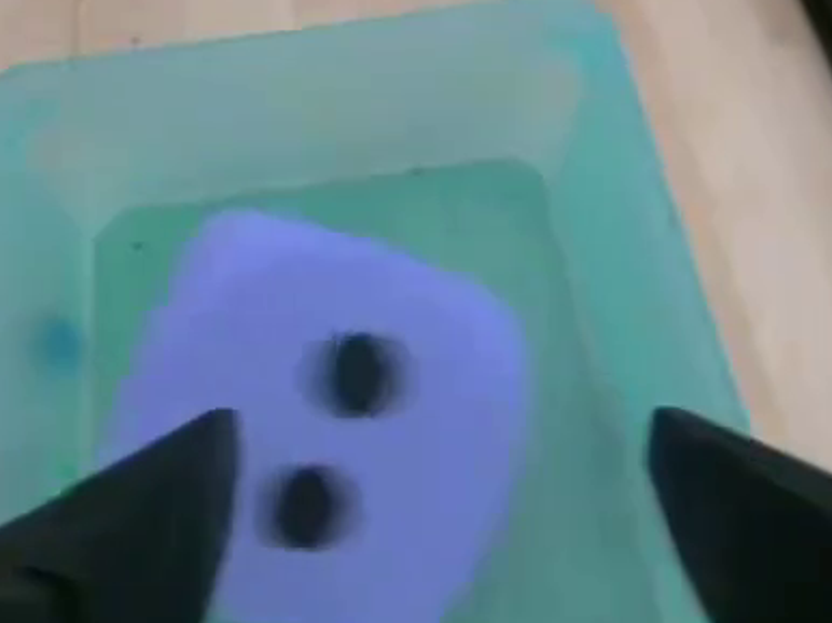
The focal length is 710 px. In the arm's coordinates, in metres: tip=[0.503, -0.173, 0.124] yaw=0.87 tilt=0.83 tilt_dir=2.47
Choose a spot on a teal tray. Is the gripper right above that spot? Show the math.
Teal tray: pixel (436, 130)
Where the gripper would land: (423, 552)
Offset right in the picture ≈ 0.008 m
Offset up in the picture ≈ 0.143 m
Picture right, in the arm's axes = (cos(yaw), sin(yaw)) = (cos(0.87), sin(0.87)) = (0.645, 0.764)
Picture up, in the arm's axes = (-sin(yaw), cos(yaw)) = (-0.764, 0.645)
Move = offset right * picture right + offset up * picture up = 0.008 * (0.645, 0.764) + 0.143 * (-0.764, 0.645) = (-0.104, 0.098) m
New position = tip + move = (0.503, -0.173) + (-0.104, 0.098) = (0.399, -0.075) m
Distance to move = sqrt((-0.104)^2 + 0.098^2) = 0.143 m
Lined up (within 0.02 m)? 0.143 >= 0.02, so no
